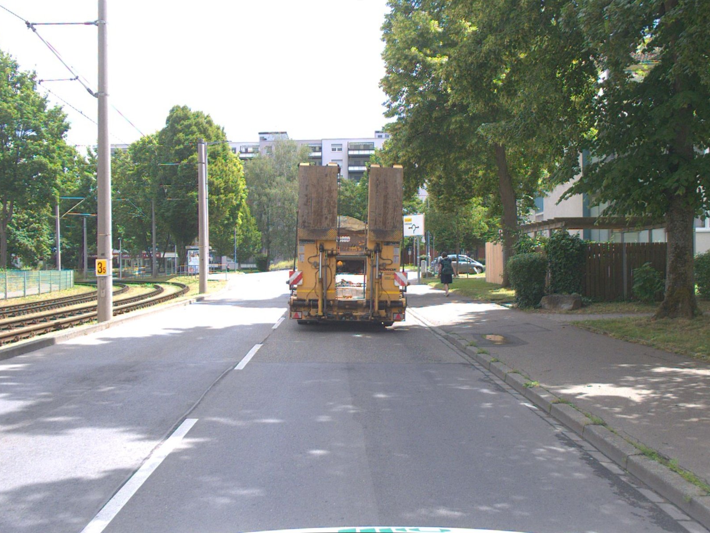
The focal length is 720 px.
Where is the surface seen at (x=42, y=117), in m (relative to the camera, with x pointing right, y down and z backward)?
(-20.86, -9.50, -47.89)

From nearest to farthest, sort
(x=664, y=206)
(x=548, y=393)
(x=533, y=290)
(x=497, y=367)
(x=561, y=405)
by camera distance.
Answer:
(x=561, y=405) → (x=548, y=393) → (x=497, y=367) → (x=664, y=206) → (x=533, y=290)

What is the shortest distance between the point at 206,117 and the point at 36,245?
64.2 ft

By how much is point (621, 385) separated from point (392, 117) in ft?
61.4

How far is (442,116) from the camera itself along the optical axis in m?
27.3

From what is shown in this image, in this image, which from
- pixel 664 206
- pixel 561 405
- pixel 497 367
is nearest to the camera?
pixel 561 405

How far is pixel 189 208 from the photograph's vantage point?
199 ft

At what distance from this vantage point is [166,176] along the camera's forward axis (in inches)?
2529

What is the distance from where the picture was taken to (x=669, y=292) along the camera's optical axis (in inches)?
565

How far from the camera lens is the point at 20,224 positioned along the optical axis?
5506cm

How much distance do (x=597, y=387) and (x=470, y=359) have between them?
10.7ft

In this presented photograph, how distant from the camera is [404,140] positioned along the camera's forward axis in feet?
91.2

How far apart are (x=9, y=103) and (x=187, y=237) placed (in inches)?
832

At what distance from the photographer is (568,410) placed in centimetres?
720

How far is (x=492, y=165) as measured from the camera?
26.5 metres

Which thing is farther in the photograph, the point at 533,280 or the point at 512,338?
the point at 533,280

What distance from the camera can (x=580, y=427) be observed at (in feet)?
22.0

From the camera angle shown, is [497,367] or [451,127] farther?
[451,127]

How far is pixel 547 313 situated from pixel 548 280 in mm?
3088

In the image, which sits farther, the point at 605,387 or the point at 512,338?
the point at 512,338

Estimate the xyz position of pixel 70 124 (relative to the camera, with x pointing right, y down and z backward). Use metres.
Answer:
(-19.53, -9.27, -49.16)

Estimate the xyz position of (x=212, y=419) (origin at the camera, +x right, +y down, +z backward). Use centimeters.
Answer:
(-137, 140, -692)

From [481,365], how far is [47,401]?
6157 millimetres
